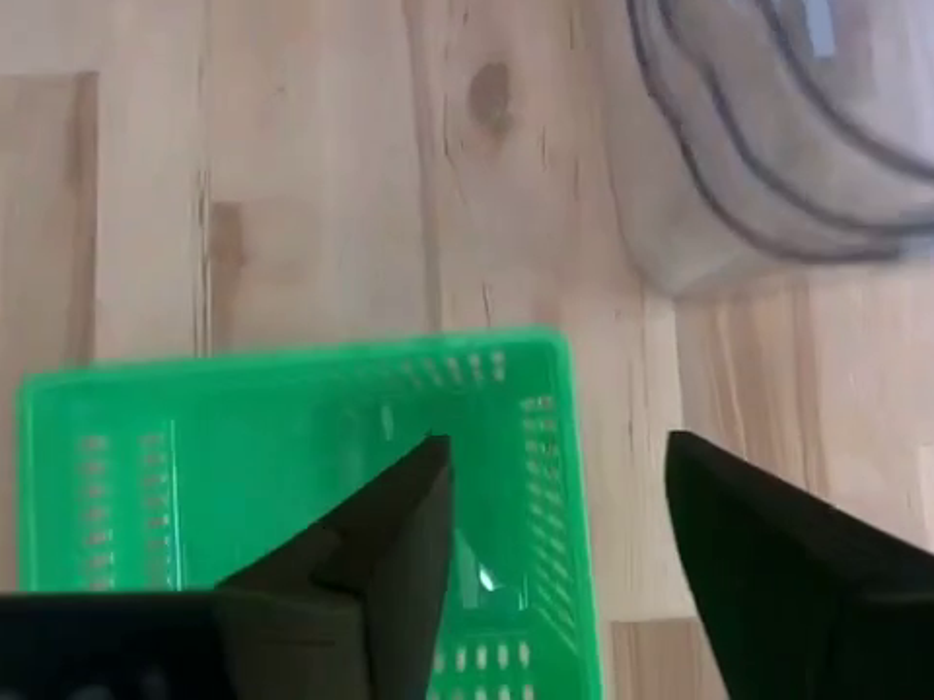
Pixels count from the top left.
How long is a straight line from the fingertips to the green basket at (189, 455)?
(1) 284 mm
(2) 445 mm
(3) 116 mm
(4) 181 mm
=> 4
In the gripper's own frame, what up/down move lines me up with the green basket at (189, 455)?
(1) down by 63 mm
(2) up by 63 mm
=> 1
